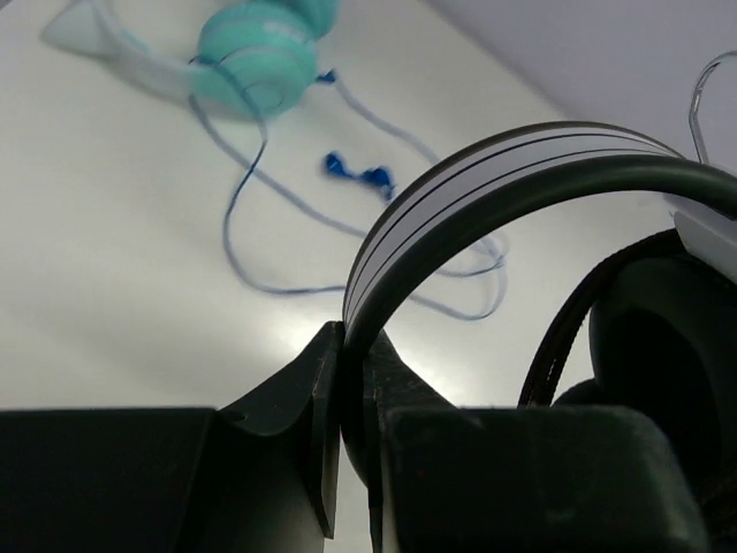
range offset the point at [413, 24] behind the point at [9, 260] (m): 0.187
depth of the point at [149, 471] (m): 0.032
the point at [524, 391] camera distance (m): 0.209
